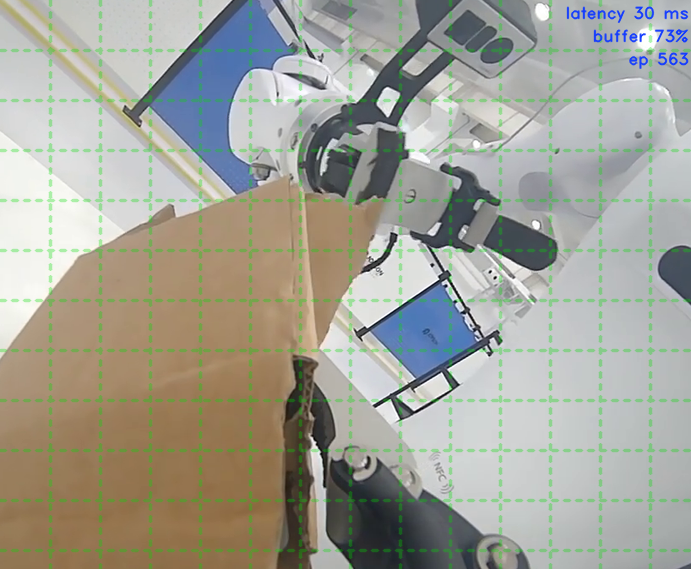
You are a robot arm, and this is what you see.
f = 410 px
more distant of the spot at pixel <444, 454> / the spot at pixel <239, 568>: the spot at pixel <444, 454>
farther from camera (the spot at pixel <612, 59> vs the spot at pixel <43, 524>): the spot at pixel <612, 59>
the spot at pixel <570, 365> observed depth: 31 centimetres
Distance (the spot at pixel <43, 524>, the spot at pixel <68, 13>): 318 centimetres
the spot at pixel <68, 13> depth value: 233 centimetres
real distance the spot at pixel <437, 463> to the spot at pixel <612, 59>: 531 centimetres
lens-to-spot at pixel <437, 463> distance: 35 centimetres
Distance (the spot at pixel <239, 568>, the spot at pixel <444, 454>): 33 centimetres
